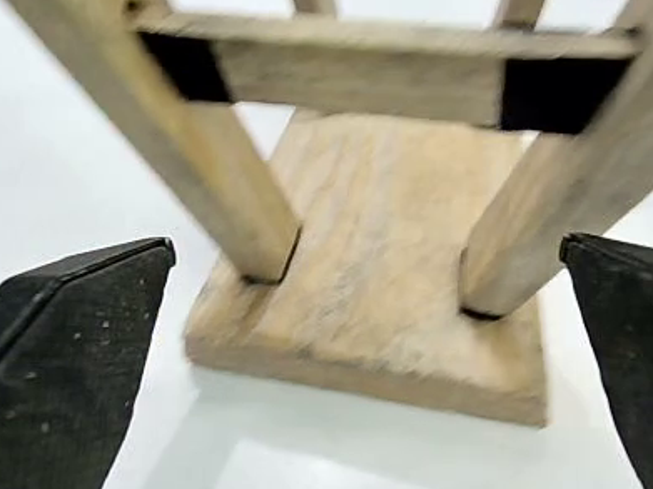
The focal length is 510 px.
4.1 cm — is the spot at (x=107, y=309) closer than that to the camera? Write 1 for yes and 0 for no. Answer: 0
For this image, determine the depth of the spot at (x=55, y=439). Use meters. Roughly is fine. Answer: 0.07 m
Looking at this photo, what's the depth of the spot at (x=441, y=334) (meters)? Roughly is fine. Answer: 0.17 m
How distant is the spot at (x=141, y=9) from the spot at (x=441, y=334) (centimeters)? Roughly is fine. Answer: 13 cm
